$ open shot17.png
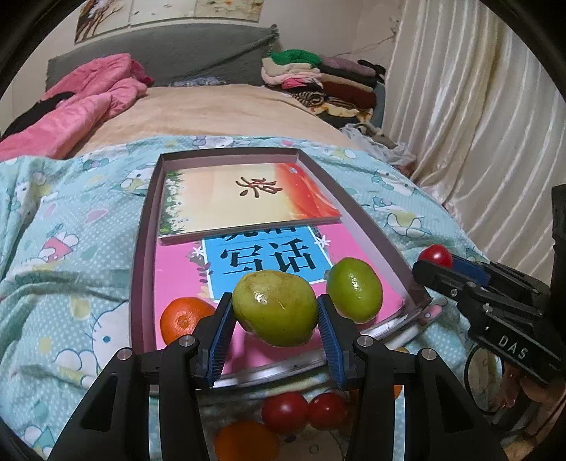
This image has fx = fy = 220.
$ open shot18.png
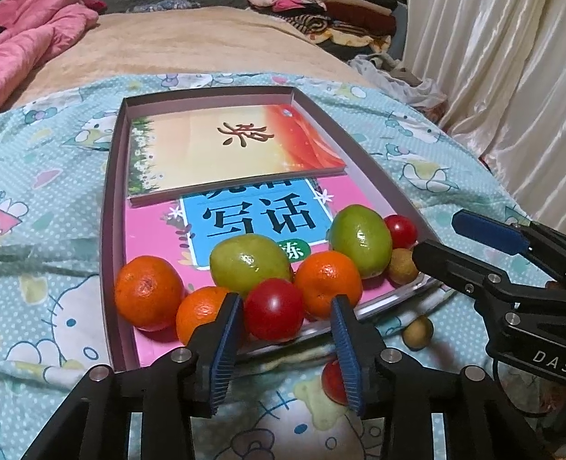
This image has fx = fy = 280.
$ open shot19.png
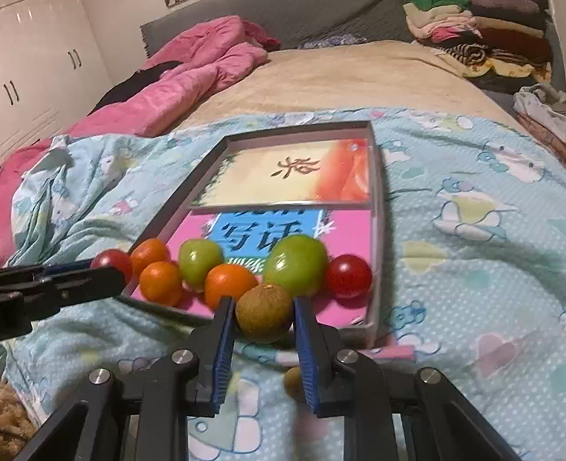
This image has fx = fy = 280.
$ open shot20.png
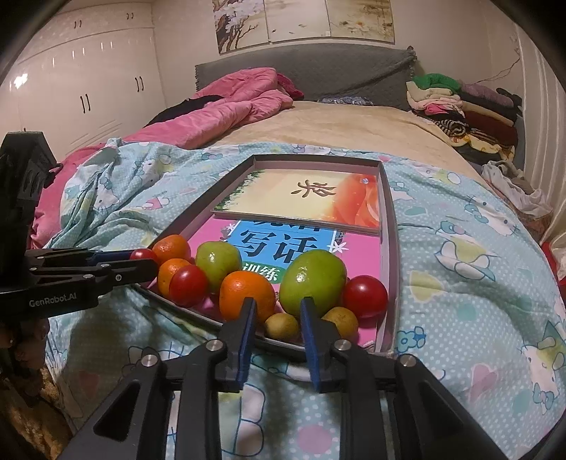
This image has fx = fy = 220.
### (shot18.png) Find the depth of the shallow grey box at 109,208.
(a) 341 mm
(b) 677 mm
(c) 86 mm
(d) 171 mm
(d) 171 mm

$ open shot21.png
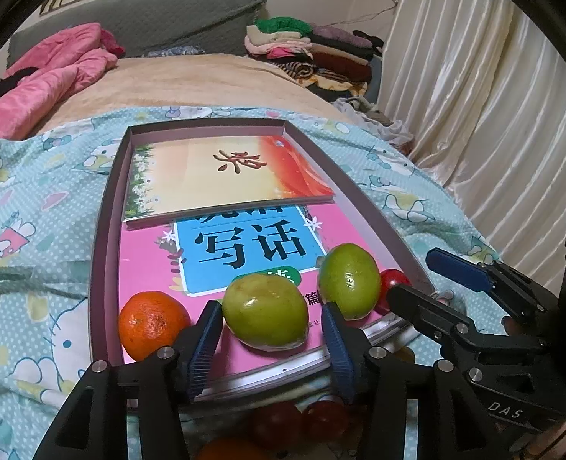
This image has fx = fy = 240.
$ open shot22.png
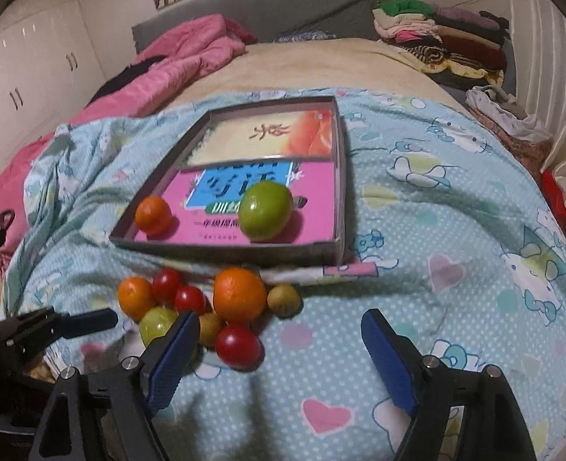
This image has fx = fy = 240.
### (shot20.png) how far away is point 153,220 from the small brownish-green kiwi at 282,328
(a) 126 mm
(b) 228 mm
(b) 228 mm

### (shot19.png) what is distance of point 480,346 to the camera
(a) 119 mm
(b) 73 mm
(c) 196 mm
(a) 119 mm

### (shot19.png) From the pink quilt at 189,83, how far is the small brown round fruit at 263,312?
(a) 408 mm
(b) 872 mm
(b) 872 mm

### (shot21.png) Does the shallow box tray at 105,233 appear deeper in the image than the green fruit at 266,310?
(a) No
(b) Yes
(b) Yes

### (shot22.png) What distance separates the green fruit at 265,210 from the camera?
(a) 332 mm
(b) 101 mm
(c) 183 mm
(c) 183 mm

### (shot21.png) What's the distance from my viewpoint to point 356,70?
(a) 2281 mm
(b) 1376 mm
(b) 1376 mm

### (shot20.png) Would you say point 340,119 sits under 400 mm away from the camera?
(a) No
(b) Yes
(a) No

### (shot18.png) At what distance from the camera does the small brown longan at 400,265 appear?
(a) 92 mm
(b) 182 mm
(b) 182 mm

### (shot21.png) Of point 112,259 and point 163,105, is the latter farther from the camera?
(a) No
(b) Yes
(b) Yes

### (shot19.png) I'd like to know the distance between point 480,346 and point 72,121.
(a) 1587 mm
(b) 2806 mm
(b) 2806 mm

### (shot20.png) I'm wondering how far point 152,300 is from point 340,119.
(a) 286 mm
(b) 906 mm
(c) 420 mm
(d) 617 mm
(b) 906 mm

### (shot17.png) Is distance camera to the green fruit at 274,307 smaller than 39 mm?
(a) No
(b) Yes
(a) No

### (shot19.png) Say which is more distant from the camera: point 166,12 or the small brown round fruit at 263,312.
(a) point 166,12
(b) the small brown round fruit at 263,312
(a) point 166,12

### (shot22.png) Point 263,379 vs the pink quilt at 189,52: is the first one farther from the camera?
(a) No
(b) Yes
(a) No

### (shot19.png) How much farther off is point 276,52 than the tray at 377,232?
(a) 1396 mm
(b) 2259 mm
(a) 1396 mm

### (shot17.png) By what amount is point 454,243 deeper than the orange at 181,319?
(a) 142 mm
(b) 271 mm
(a) 142 mm

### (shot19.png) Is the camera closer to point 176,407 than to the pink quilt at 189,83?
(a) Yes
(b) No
(a) Yes

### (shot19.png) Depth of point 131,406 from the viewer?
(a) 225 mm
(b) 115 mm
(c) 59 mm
(c) 59 mm

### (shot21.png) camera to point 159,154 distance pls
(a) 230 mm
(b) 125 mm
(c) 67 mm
(a) 230 mm

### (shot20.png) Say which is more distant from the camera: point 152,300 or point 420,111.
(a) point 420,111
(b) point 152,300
(a) point 420,111

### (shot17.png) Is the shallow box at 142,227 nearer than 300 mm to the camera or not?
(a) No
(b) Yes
(b) Yes

